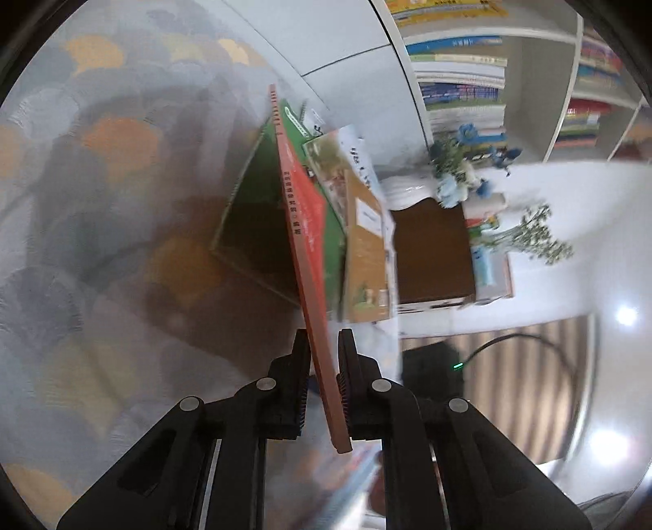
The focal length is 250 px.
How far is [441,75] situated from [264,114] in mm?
413

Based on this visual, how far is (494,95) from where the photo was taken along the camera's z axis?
14.71 inches

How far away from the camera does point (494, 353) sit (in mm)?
1519

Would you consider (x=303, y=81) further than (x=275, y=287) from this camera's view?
Yes

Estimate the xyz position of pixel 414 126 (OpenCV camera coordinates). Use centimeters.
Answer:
(21.2, -33.7, 48.0)

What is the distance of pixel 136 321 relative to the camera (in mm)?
103

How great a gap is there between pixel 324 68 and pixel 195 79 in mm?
293

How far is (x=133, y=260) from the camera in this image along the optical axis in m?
0.105

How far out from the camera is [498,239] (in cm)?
86.3

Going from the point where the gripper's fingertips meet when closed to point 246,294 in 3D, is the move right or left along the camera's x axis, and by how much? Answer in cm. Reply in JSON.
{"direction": "left", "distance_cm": 5.7}

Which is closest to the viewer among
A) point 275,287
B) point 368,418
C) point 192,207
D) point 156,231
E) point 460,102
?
point 368,418

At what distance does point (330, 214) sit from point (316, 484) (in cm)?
33.4

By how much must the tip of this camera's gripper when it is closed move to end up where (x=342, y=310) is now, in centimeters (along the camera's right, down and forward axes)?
(2.7, 1.5, 19.6)

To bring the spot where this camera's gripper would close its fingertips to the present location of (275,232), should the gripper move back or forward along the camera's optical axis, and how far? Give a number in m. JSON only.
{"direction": "forward", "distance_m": 0.089}

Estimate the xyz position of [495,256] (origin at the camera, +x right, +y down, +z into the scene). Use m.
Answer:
(0.930, -0.088, 1.121)

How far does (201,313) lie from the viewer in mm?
143

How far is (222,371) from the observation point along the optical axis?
0.151 m

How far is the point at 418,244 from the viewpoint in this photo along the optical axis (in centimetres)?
70.7

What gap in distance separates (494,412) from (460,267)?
5.445 feet

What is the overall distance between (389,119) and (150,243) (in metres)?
0.532

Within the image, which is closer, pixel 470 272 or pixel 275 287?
pixel 275 287

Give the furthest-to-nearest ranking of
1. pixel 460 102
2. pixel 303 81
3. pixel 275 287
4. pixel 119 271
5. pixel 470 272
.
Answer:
1. pixel 470 272
2. pixel 460 102
3. pixel 303 81
4. pixel 275 287
5. pixel 119 271

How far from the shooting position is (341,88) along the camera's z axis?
1.250 feet

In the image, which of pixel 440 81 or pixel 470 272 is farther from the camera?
pixel 470 272

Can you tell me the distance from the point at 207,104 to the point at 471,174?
24.22 inches

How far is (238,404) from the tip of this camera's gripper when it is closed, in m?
0.071

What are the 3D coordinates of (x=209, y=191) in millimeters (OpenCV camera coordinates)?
(-80, -57, 158)
